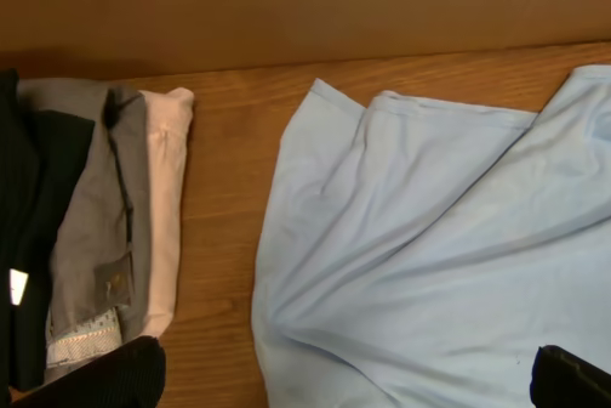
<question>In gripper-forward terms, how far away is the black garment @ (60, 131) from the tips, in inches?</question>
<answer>around 8.8 in</answer>
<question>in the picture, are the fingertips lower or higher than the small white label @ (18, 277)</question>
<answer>lower</answer>
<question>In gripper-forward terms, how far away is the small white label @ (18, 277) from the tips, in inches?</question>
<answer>around 6.4 in</answer>
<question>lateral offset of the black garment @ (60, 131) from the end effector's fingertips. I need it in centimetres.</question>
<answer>22.0 cm left</answer>
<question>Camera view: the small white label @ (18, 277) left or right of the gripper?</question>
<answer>left</answer>
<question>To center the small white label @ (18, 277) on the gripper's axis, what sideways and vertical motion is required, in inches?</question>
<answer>9.4 in left; 3.5 in down</answer>
